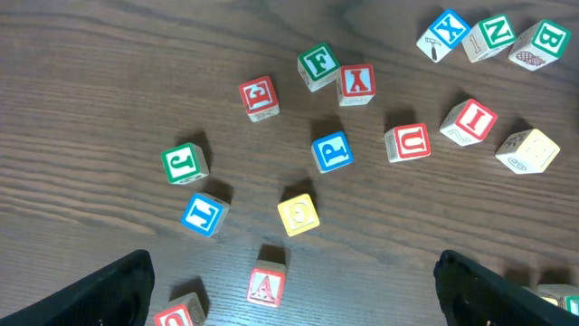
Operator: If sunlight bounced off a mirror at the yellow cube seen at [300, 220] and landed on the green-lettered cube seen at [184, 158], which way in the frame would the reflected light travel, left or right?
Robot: left
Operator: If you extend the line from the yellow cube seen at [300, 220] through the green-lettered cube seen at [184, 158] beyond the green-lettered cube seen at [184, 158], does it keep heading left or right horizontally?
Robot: left
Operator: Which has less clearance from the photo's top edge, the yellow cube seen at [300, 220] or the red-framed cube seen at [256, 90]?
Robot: the red-framed cube
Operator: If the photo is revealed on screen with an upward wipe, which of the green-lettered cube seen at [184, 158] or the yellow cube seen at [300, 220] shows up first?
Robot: the yellow cube
